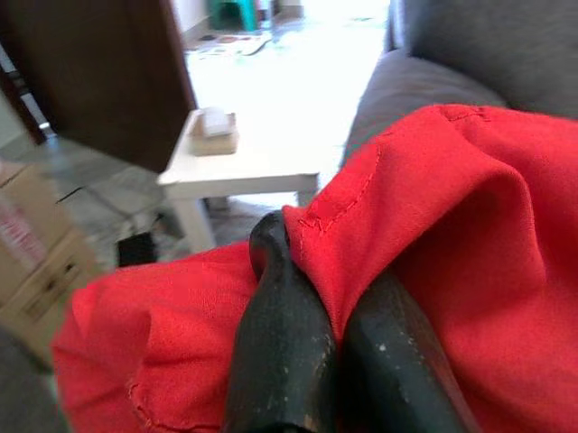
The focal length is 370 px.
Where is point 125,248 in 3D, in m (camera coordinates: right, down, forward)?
(-0.467, 0.091, 1.047)

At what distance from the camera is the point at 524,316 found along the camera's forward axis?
7.5 cm

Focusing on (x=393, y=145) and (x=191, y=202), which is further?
(x=191, y=202)

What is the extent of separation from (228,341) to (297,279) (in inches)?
1.10

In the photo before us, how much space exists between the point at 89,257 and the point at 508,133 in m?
0.967

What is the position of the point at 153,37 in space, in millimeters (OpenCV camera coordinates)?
(-349, -455, 932)

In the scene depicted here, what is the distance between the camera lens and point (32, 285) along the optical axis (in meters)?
0.750

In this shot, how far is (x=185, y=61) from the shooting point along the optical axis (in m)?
0.965

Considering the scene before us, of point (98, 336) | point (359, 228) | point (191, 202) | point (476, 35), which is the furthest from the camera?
point (191, 202)

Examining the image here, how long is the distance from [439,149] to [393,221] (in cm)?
2.1

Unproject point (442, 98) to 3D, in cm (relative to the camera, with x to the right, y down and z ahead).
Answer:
(21.5, -16.8, 52.3)

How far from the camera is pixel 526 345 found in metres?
0.073

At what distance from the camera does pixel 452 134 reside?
0.255 feet

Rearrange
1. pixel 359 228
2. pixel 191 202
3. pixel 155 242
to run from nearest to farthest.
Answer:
pixel 359 228 < pixel 191 202 < pixel 155 242

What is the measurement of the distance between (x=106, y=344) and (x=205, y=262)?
34mm

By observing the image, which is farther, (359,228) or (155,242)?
(155,242)

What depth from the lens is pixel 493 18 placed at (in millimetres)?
543

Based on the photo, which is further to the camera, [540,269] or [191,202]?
[191,202]

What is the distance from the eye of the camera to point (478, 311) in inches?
3.02

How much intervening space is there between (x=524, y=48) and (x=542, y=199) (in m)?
0.608

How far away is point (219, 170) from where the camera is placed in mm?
786

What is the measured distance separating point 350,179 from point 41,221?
871mm

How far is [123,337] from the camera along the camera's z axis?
85mm
